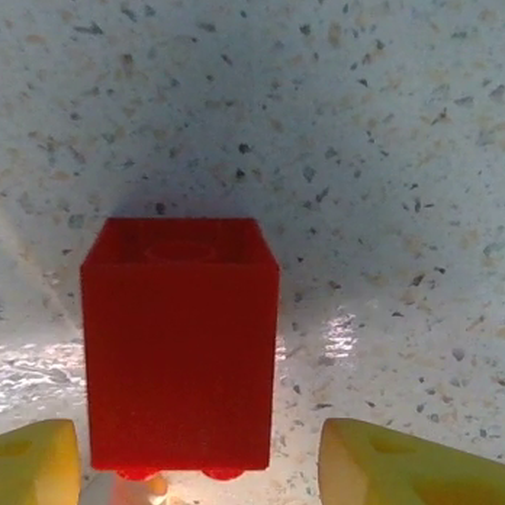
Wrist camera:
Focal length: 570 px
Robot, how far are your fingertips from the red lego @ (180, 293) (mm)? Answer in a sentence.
The separation between the fingertips and the red lego @ (180, 293) measures 26 mm.

